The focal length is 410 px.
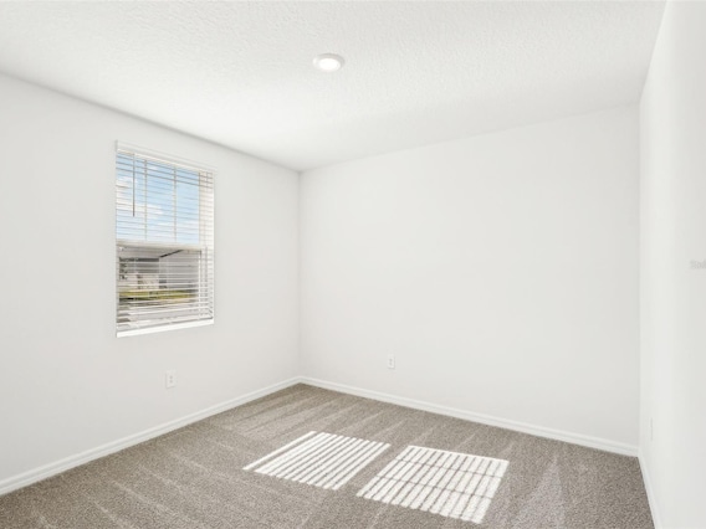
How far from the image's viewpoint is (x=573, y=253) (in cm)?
292

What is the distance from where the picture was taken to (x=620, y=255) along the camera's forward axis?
2.76m

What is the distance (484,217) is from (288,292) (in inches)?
82.2

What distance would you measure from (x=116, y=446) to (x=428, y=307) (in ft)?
8.42

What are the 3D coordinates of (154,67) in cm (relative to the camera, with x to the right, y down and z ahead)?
(-106, -106, 215)

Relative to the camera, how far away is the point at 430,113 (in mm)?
2860

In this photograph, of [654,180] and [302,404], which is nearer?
[654,180]

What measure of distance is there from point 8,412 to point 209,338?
4.62 ft

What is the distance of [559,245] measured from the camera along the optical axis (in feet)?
9.76

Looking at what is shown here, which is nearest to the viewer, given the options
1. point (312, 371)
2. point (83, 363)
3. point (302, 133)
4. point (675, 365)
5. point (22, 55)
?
point (675, 365)

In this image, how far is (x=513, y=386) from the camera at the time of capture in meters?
3.16

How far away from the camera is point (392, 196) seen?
3775mm

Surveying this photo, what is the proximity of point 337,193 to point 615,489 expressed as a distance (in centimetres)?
313

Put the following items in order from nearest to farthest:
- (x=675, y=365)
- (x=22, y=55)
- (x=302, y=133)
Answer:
(x=675, y=365) < (x=22, y=55) < (x=302, y=133)

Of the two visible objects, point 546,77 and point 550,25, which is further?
point 546,77

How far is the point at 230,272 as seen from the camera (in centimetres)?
362

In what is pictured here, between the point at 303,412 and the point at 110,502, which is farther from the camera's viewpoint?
the point at 303,412

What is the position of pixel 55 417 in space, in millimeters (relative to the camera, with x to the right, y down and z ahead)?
(-1805, 929, 2403)

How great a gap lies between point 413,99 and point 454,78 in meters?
0.34

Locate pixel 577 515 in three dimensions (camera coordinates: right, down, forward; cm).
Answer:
(111, 125, 207)

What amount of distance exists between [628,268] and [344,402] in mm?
2462

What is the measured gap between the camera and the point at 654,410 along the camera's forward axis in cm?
213

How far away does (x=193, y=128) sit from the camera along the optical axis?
3081 mm
